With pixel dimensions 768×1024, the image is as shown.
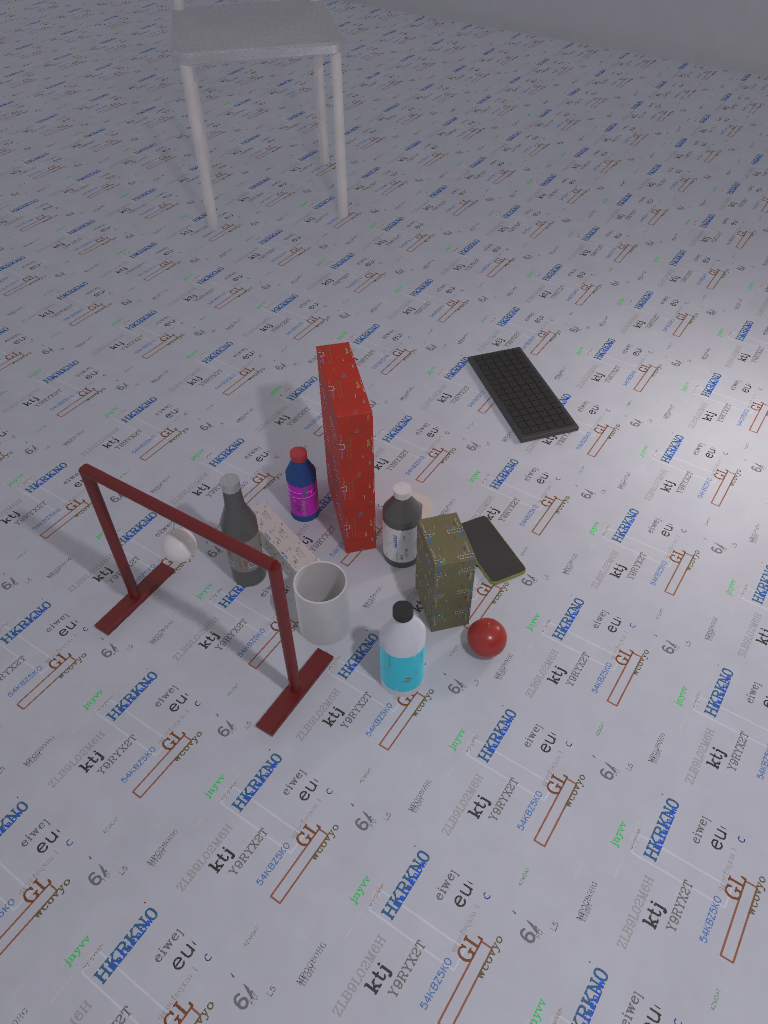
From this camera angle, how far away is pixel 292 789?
43.63 inches

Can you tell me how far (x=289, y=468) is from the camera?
1.387m

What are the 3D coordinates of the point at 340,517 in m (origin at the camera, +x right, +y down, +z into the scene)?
(-0.078, 0.010, 1.397)

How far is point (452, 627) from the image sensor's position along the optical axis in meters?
1.294

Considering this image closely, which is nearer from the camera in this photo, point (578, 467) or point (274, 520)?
point (274, 520)

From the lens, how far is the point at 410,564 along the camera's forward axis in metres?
1.382

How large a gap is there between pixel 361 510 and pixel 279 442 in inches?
14.25

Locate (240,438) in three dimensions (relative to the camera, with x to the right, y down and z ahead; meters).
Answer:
(-0.299, -0.153, 1.628)

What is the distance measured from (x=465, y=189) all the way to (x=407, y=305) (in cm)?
68.5

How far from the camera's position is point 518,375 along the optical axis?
1.738 metres

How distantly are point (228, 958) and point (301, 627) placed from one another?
479 millimetres

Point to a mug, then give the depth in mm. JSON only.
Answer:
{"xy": [326, 615], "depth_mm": 1215}

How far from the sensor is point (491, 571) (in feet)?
4.483

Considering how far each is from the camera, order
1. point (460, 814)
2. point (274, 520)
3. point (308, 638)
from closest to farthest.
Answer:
point (460, 814), point (308, 638), point (274, 520)

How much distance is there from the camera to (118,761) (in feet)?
3.740

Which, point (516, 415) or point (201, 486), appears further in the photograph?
point (516, 415)

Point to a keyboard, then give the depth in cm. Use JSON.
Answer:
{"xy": [522, 395], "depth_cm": 168.9}

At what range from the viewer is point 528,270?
208.2cm

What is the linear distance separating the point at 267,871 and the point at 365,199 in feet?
6.451
